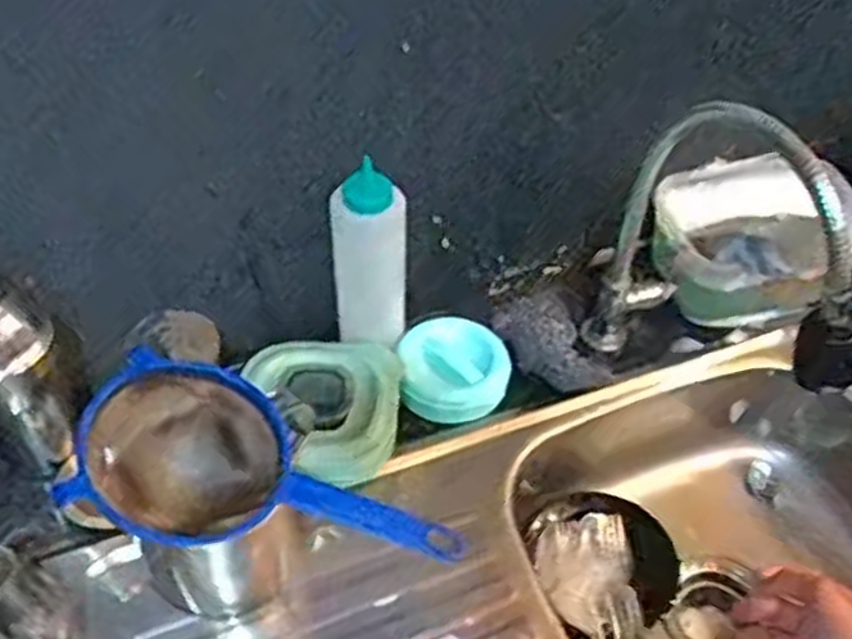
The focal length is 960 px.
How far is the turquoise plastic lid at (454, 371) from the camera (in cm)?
86.0
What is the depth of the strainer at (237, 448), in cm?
66.9
